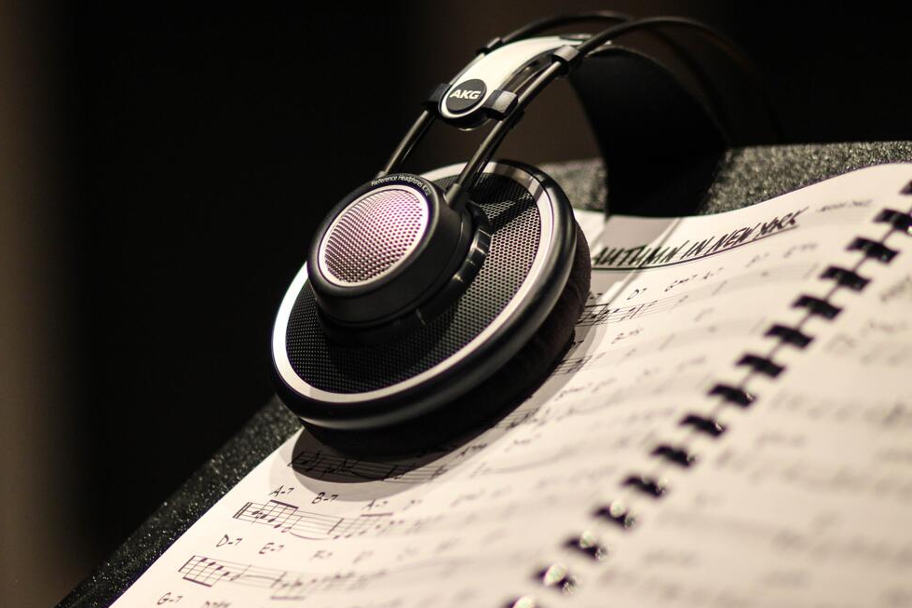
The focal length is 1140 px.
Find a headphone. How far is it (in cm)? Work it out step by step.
Position in the image: (446, 267)
Endpoints: (332, 445), (606, 12)
Size in pixels = √((606 - 332)² + (445 - 12)²) = 512 px
Real size ≈ 16.6 cm
Distance from the camera = focal length × real size / size in pixels = 1140 × 16.6 / 512 = 37.0 cm
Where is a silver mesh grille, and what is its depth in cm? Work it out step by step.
Position in the image: (372, 235)
Endpoints: (324, 275), (421, 195)
Size in pixels = √((421 - 324)² + (275 - 195)²) = 126 px
Real size ≈ 4.2 cm
Distance from the camera = focal length × real size / size in pixels = 1140 × 4.2 / 126 = 38.0 cm
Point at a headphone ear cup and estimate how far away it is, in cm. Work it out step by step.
Position in the image: (485, 391)
Endpoints: (358, 453), (588, 292)
Size in pixels = √((588 - 358)² + (453 - 292)²) = 281 px
Real size ≈ 9.0 cm
Distance from the camera = focal length × real size / size in pixels = 1140 × 9.0 / 281 = 36.5 cm
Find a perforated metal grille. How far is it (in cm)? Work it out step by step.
Position in the image: (441, 331)
Endpoints: (310, 385), (538, 223)
Size in pixels = √((538 - 310)² + (385 - 223)²) = 280 px
Real size ≈ 9.0 cm
Distance from the camera = focal length × real size / size in pixels = 1140 × 9.0 / 280 = 36.6 cm
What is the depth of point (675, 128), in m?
0.459
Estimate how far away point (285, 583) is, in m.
0.342
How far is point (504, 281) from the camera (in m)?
0.362
